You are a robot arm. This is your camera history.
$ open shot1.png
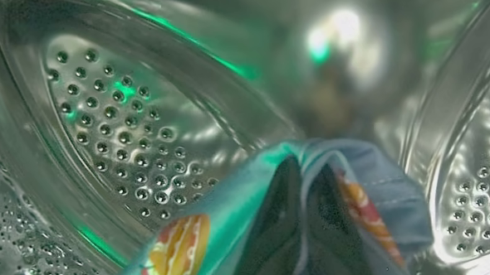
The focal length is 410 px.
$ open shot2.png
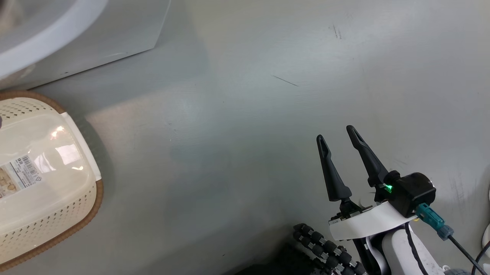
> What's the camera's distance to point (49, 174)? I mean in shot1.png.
29.0 cm
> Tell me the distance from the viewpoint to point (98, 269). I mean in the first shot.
30.0 cm
